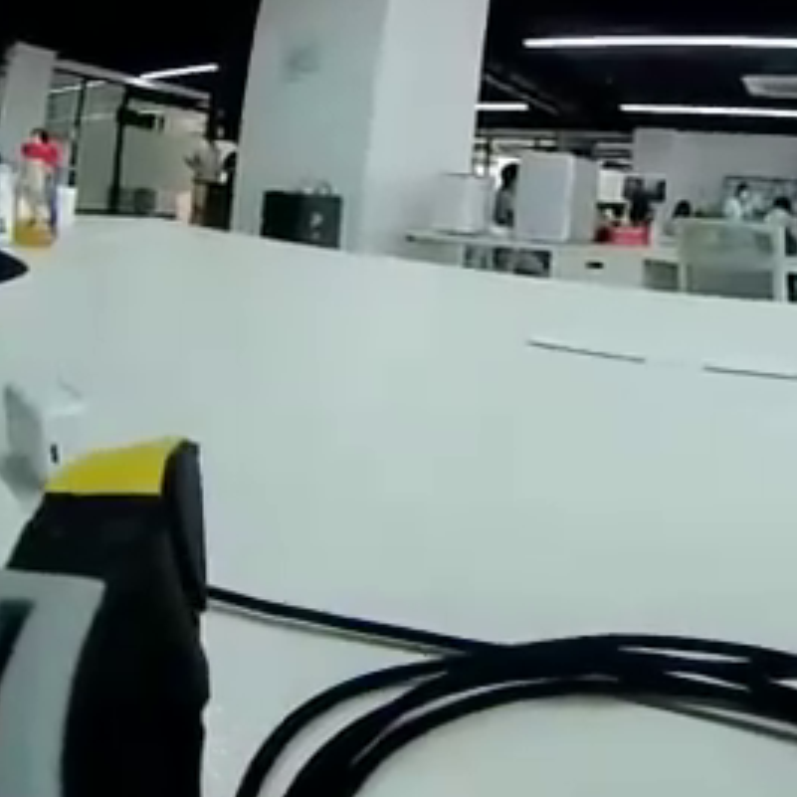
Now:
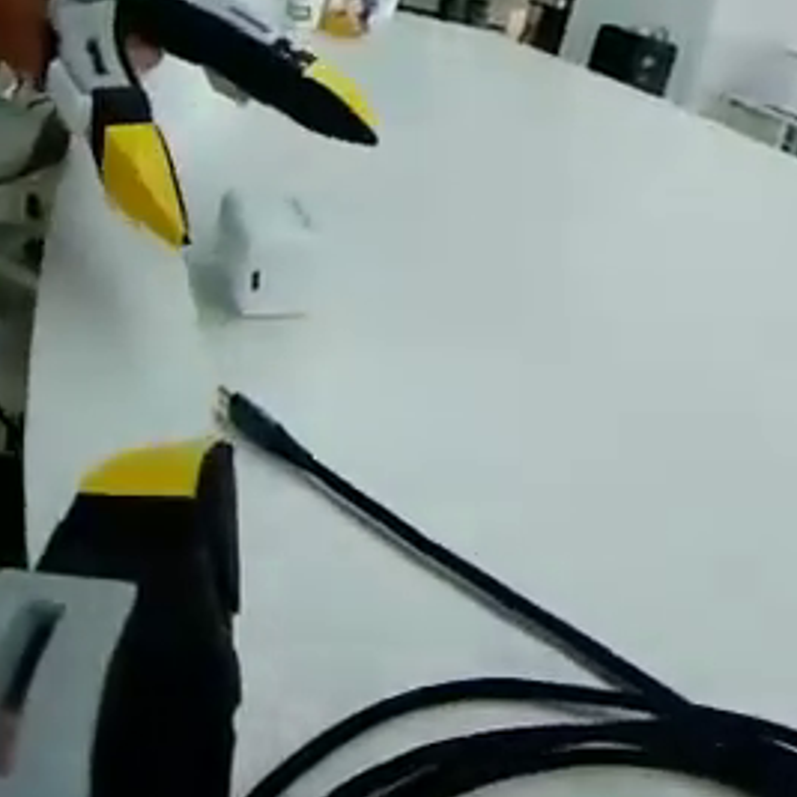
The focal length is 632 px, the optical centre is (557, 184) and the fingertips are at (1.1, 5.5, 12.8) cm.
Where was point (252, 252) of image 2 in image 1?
[45, 428]
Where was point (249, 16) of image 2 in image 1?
out of view
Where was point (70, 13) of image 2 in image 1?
out of view
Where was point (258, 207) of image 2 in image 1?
[36, 392]
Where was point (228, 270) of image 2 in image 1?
[27, 451]
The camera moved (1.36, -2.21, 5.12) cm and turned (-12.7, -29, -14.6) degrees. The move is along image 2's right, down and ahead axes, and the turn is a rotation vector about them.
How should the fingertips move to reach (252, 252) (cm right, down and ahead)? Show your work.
In image 1: (45, 428)
Lens distortion: too large to triangulate
Depth by eye ≈ 21.0 cm
Right of the camera ≈ -11.1 cm
Down from the camera ≈ 2.5 cm
Offset = (right, down, depth) - fingertips = (-11.1, 2.5, 21.0) - (1.1, 5.5, 12.8) = (-12.2, -3.0, 8.2) cm
Is that point where the fingertips would close? no
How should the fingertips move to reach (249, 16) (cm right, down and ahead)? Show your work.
In image 1: out of view, so can't triangulate
Depth by eye ≈ 28.1 cm
Right of the camera ≈ -15.4 cm
Down from the camera ≈ -8.4 cm
Offset = (right, down, depth) - fingertips = (-15.4, -8.4, 28.1) - (1.1, 5.5, 12.8) = (-16.5, -13.9, 15.3) cm
Is that point where the fingertips would close? no
